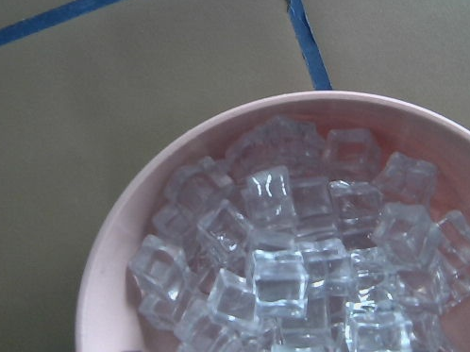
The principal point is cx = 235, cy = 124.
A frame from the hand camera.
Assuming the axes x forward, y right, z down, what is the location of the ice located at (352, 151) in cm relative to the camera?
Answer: (21.9, 5.9, 1.4)
